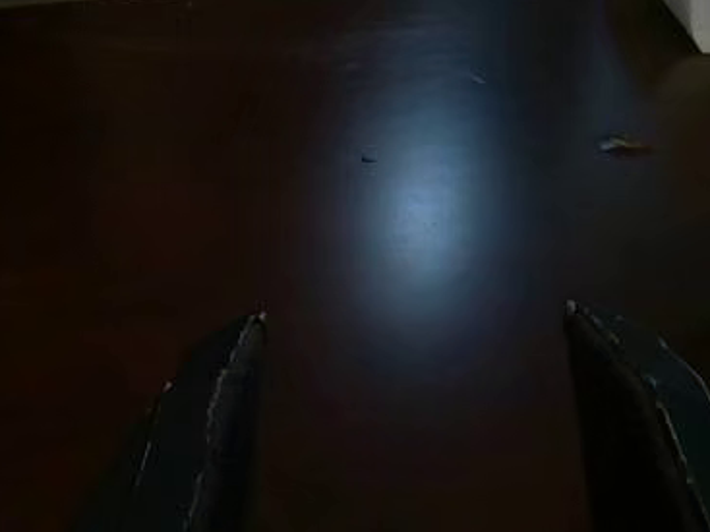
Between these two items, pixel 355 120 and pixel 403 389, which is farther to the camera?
pixel 355 120

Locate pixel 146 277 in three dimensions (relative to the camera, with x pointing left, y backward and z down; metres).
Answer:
(0.074, -0.281, 0.004)

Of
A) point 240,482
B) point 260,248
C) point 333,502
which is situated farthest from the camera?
point 260,248

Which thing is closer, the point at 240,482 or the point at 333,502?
the point at 240,482

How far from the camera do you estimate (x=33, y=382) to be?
24.4cm

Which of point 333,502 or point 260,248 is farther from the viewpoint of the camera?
point 260,248

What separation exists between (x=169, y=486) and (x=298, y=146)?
289mm

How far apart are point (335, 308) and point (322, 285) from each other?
0.013 m

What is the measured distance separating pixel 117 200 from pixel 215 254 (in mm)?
54

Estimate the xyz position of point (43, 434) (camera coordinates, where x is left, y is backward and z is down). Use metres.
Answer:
(0.090, -0.229, 0.048)

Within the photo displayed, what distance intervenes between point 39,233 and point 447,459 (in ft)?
0.578

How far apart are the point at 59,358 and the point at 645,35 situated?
38.0 centimetres

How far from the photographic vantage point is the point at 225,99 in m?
0.383

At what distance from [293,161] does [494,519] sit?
185mm

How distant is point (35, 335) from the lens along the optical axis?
0.258m

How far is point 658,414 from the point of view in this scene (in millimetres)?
81

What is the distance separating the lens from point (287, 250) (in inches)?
11.68

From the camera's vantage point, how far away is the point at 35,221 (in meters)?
0.304

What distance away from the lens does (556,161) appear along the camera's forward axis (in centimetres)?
35.2

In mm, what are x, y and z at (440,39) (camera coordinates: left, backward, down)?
(-48, -449, -130)

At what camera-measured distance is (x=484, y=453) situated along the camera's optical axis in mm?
228

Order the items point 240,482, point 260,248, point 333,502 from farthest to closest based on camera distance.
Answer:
point 260,248 > point 333,502 > point 240,482

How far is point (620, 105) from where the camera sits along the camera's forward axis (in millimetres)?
396
